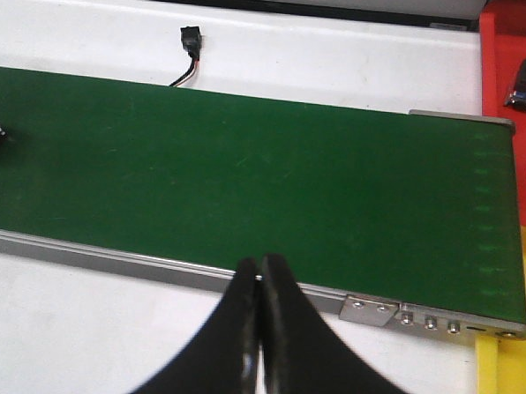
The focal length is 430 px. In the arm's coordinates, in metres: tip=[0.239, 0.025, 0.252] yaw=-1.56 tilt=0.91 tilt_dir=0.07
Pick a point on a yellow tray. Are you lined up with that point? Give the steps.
Yellow tray: at (509, 368)
Spot straight below the gripper: (293, 375)
Error right in the image ≈ 0.153 m
Error up in the image ≈ 0.008 m
Image right, in the arm's axes = (cos(yaw), sin(yaw)) = (cos(-1.56), sin(-1.56)) = (0.011, -1.000)
Image up, in the arm's axes = (-sin(yaw), cos(yaw)) = (1.000, 0.011)
Move = error right × image right + error up × image up = 0.153 × (0.011, -1.000) + 0.008 × (1.000, 0.011) = (0.010, -0.153) m
Goal = tip + move = (0.239, 0.025) + (0.010, -0.153) = (0.249, -0.128) m
Distance to move = √(0.010² + (-0.153)²) = 0.153 m
Lined up (within 0.02 m)? 0.153 ≥ 0.02, so no
